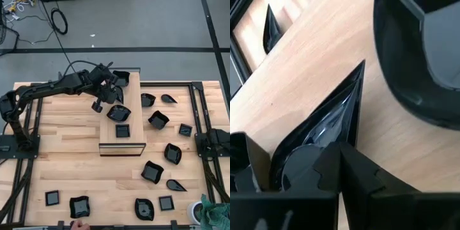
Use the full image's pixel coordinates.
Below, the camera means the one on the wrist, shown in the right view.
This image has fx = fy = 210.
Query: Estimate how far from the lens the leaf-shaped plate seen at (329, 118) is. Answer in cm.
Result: 12.8 cm.
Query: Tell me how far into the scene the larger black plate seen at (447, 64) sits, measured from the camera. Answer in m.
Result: 0.114 m.
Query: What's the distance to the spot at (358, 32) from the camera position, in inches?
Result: 5.6 in.
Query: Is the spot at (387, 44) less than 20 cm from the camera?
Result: Yes.
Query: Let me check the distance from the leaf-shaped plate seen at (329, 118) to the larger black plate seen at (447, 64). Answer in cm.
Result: 7.0 cm.
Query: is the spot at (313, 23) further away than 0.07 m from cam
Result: Yes.
